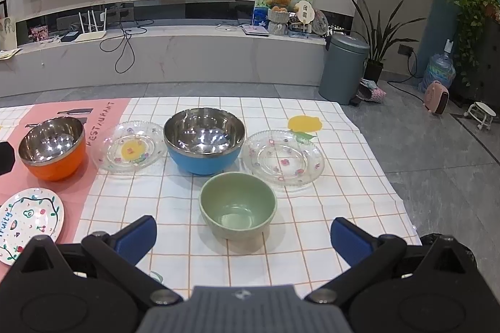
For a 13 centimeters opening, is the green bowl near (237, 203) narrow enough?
yes
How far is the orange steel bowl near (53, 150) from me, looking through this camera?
15.1 inches
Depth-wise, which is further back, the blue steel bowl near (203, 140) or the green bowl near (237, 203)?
the blue steel bowl
